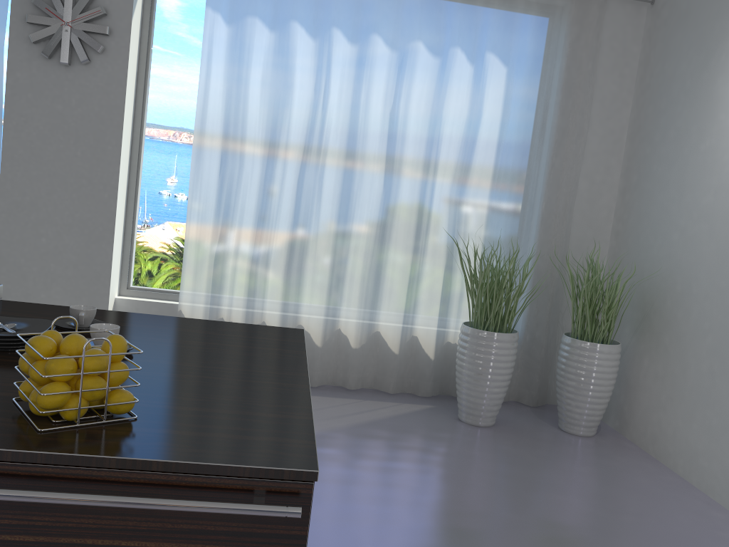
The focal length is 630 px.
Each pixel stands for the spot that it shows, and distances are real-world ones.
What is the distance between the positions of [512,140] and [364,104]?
112cm

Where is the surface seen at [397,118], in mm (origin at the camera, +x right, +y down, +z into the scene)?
(236, -1105, 4505)

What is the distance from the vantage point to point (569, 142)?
4.62 m

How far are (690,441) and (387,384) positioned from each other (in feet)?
6.54

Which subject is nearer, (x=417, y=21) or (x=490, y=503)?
(x=490, y=503)

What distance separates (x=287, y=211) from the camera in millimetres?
4435

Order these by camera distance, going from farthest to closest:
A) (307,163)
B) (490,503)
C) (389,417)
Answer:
(307,163)
(389,417)
(490,503)

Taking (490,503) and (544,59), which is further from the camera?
(544,59)

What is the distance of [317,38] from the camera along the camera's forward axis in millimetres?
4319

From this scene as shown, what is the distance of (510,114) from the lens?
4538 mm

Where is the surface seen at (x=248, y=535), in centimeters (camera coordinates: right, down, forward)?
(-21, 48, 115)

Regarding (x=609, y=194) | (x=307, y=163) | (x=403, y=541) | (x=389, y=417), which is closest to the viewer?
(x=403, y=541)

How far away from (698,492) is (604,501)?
68 cm

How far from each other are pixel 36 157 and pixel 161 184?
80cm

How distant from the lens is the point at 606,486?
344 centimetres

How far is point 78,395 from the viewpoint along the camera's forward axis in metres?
1.23

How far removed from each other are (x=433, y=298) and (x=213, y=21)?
2460mm

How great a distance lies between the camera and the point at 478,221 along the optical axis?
182 inches

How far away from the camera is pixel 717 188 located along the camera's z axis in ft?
12.1

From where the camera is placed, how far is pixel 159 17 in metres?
4.41

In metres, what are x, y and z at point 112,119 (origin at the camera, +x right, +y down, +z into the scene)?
(-1.67, -1.02, 4.19)

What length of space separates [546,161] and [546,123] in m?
0.27

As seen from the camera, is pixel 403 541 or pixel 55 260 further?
pixel 55 260
